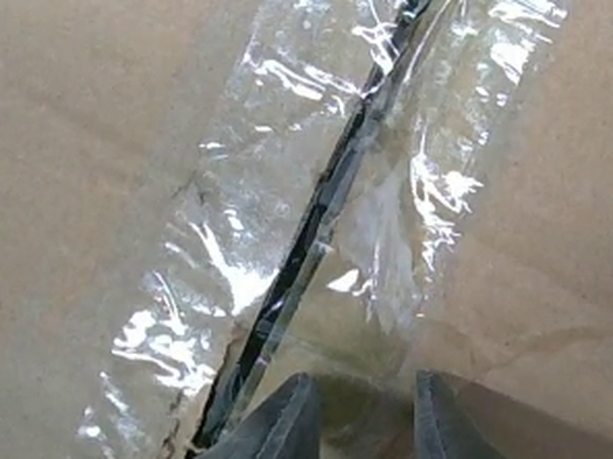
Which has more distance from the camera: the point at (88, 11) or the point at (527, 319)?
The point at (88, 11).

From the camera, how far is the point at (413, 29)?
13.9 centimeters.

Now find how far the point at (527, 319) is from the point at (220, 178).
5.9 centimeters.

please estimate depth for the point at (220, 178)
14.8 centimeters.

How far is the point at (19, 154) from me, looking through this camera?
15.8 centimeters.

Can you measure the point at (413, 29) to the point at (402, 433)?
7.0 centimeters.

I'm wondering how far the point at (19, 154) is from the point at (506, 131).
8.9 centimeters.

20 centimeters — is the point at (402, 433) closer than that to the camera?
Yes.

